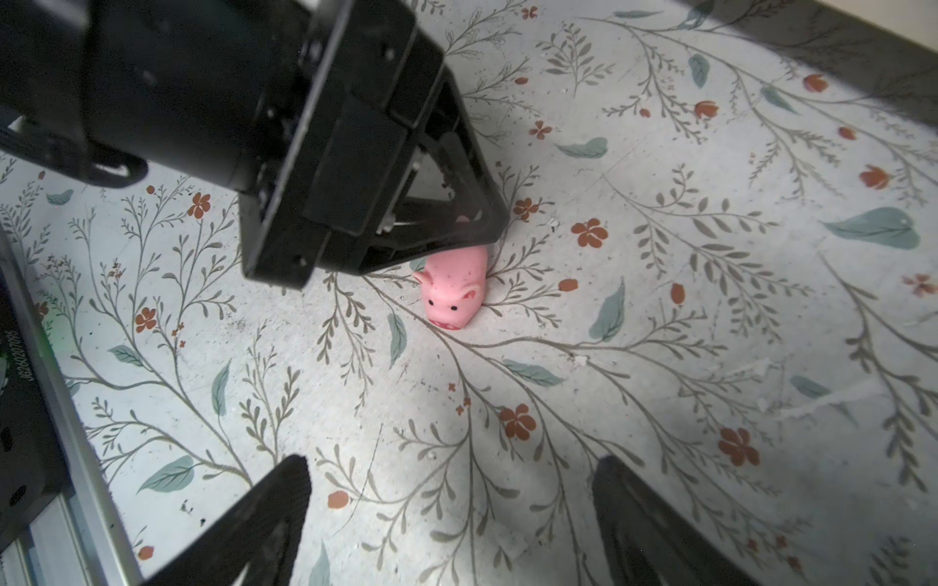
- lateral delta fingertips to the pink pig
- right by 0.3 cm
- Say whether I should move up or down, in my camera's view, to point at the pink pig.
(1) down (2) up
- (2)
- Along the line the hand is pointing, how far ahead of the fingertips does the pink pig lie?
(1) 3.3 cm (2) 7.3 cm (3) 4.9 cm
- (2)
